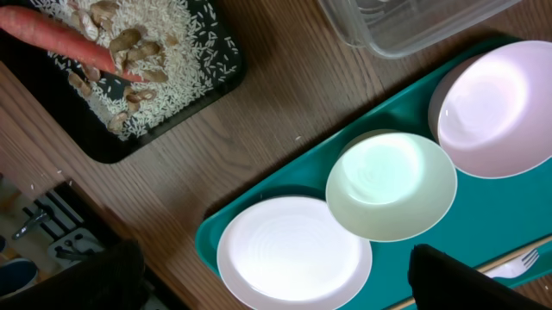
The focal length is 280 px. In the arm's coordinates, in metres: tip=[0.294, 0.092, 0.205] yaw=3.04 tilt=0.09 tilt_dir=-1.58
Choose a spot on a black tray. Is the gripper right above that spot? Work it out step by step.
Black tray: pixel (28, 60)
Going straight down, the gripper lands at: (278, 114)
Gap right in the image ~ -0.247 m
Gap up in the image ~ 0.052 m
Image right, in the arm's axes = (cos(yaw), sin(yaw)) = (cos(3.04), sin(3.04)) = (-0.995, 0.101)
Image up, in the arm's axes = (-sin(yaw), cos(yaw)) = (-0.101, -0.995)
Move = gap right * image right + gap up * image up = -0.247 * (-0.995, 0.101) + 0.052 * (-0.101, -0.995) = (0.241, -0.077) m
Goal = tip + move = (0.294, 0.092) + (0.241, -0.077) = (0.535, 0.015) m
Length of the move = sqrt(0.241**2 + (-0.077)**2) = 0.253 m
Lined up (within 0.02 m)? 0.253 >= 0.02, so no
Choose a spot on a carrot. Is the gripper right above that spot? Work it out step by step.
Carrot: pixel (43, 33)
Going straight down, the gripper lands at: (278, 114)
Gap right in the image ~ -0.213 m
Gap up in the image ~ 0.077 m
Image right, in the arm's axes = (cos(yaw), sin(yaw)) = (cos(3.04), sin(3.04)) = (-0.995, 0.101)
Image up, in the arm's axes = (-sin(yaw), cos(yaw)) = (-0.101, -0.995)
Move = gap right * image right + gap up * image up = -0.213 * (-0.995, 0.101) + 0.077 * (-0.101, -0.995) = (0.204, -0.098) m
Goal = tip + move = (0.294, 0.092) + (0.204, -0.098) = (0.498, -0.006) m
Length of the move = sqrt(0.204**2 + (-0.098)**2) = 0.226 m
Lined up (within 0.02 m)? 0.226 >= 0.02, so no
